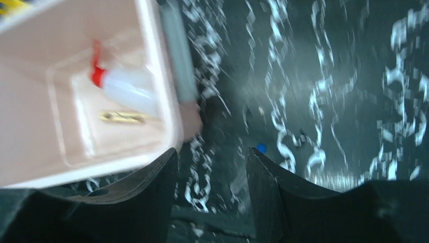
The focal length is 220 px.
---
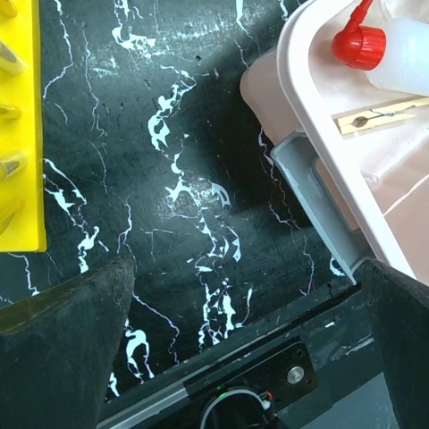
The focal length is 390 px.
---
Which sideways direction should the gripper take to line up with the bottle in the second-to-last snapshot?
Left

